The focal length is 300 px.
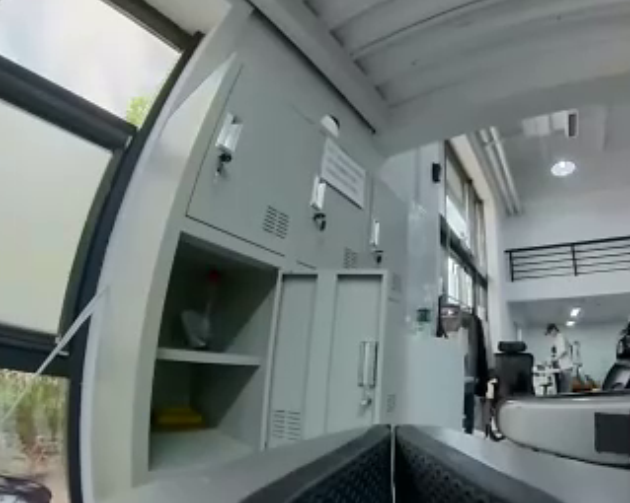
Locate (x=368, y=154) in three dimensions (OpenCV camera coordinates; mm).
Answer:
(346, -667, 1983)

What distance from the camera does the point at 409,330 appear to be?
111.2cm

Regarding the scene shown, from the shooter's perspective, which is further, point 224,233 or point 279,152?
point 279,152

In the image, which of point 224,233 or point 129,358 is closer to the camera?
point 129,358

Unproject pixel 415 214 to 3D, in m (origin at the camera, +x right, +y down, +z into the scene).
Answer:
(0.461, -0.181, 1.327)

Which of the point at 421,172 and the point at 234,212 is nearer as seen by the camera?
the point at 234,212

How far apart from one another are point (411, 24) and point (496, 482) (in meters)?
1.986

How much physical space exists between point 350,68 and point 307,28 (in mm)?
386

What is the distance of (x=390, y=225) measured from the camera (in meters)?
1.119

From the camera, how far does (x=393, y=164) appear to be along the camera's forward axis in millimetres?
2252

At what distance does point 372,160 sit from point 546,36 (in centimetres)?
134.5

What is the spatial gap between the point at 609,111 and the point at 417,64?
180.28 inches

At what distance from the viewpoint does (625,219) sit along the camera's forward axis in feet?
13.683

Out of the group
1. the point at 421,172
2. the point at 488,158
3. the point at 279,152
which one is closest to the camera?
the point at 279,152

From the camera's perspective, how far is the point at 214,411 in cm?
74.8

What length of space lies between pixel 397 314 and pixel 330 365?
55.4 centimetres

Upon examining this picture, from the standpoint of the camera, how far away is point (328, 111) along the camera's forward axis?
1711 mm

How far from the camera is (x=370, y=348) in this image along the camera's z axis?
571mm

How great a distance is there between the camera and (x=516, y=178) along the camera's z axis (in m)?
5.508

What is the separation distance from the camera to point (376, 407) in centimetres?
51.7

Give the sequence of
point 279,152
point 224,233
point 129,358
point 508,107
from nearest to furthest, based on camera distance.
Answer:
point 129,358 < point 224,233 < point 279,152 < point 508,107

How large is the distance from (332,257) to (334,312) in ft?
0.822

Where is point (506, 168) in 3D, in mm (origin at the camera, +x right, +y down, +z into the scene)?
(3783, -1789, 5167)
